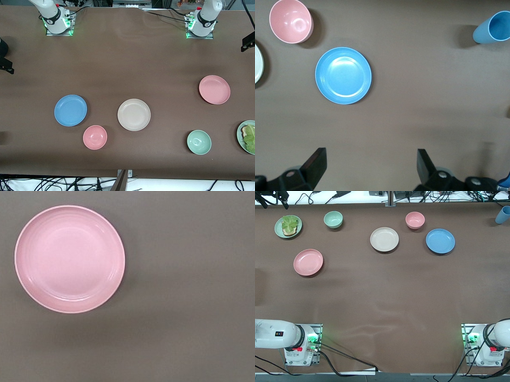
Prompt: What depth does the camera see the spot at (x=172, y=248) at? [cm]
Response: Around 61.8cm

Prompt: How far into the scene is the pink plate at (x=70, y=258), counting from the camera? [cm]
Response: Around 60.7cm

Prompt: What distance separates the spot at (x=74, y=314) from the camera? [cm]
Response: Around 64.3cm

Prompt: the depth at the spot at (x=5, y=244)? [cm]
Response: Around 59.9cm

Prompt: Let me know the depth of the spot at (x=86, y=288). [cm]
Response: Around 62.1cm

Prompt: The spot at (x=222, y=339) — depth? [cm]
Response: Around 67.3cm

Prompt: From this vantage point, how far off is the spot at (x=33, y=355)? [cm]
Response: Around 66.1cm

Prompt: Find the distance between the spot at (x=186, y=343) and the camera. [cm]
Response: Around 67.1cm

